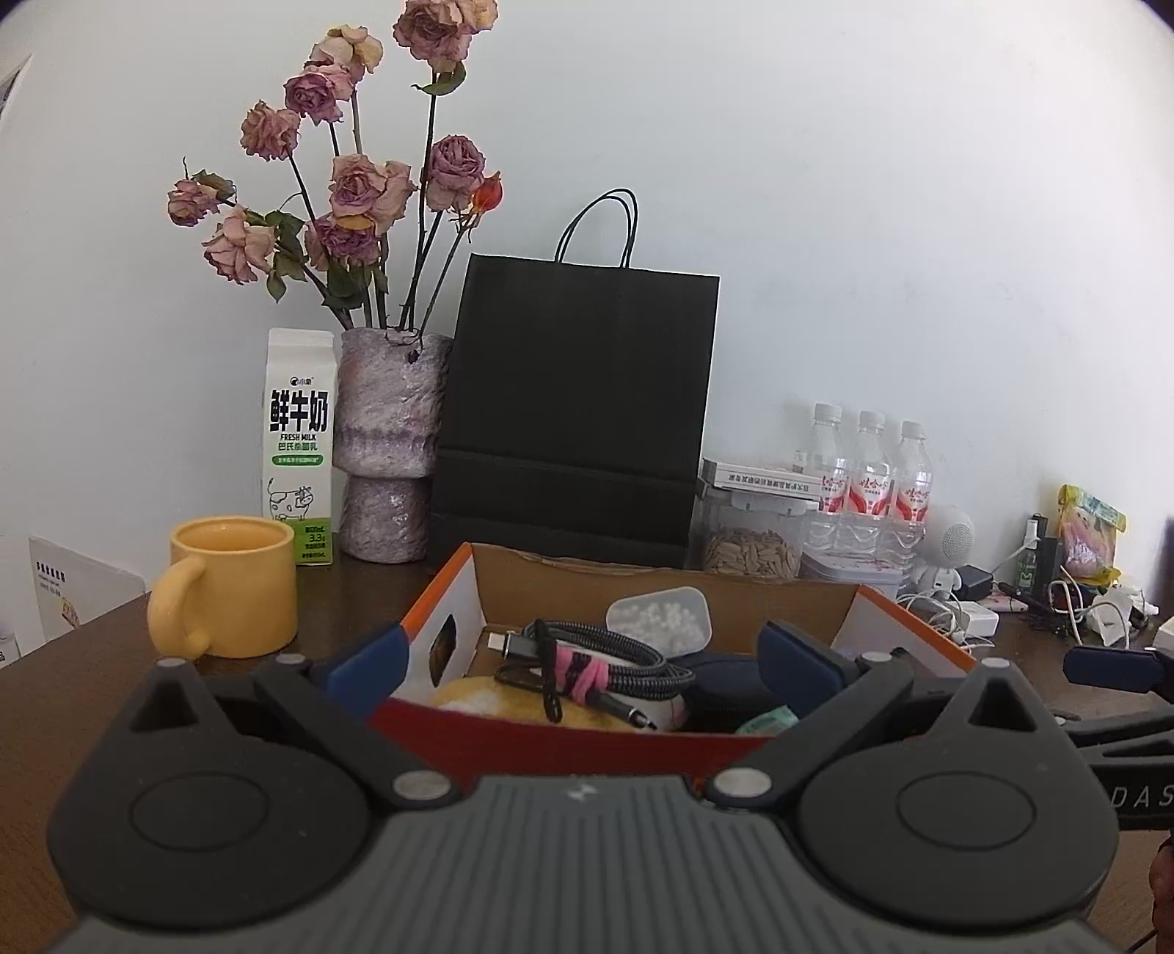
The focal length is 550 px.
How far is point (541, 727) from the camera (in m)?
0.186
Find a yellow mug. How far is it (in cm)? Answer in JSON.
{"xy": [226, 597], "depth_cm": 29.4}
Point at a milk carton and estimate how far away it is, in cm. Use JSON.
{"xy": [299, 372], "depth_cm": 46.8}
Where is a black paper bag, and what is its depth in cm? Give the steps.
Pixel: (572, 422)
Endpoints: (450, 366), (706, 397)
Size in the image = sqrt((706 - 450)^2 + (397 - 366)^2) = 258 px
Real size ≈ 25.1 cm
Depth = focal length * real size / size in the image = 550 * 25.1 / 258 = 53.5 cm
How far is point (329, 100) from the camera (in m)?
0.350
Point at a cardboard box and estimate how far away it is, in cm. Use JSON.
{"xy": [486, 584], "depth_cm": 41.5}
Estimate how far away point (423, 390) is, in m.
0.528
